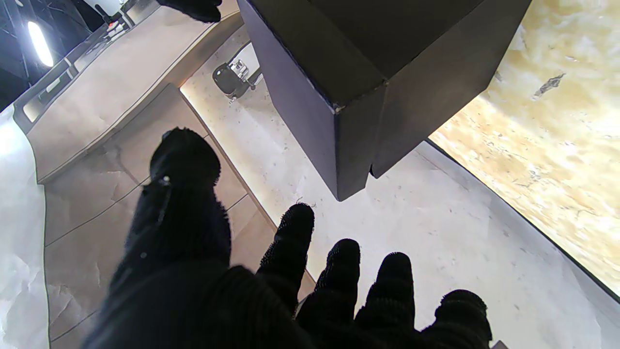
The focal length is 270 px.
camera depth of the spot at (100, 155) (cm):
72.4
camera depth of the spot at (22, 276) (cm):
56.4
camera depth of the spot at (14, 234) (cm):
63.7
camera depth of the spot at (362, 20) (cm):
15.8
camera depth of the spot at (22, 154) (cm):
78.3
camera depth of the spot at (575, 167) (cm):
25.0
